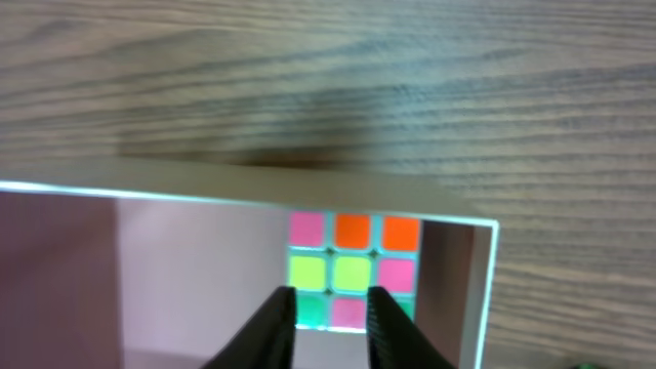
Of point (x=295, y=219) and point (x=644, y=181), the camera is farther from point (x=644, y=181).
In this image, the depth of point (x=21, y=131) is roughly 20.3 cm.
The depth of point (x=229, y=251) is 20.3 cm.
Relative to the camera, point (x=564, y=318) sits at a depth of 19.6 cm.
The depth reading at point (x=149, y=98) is 19.4 cm.
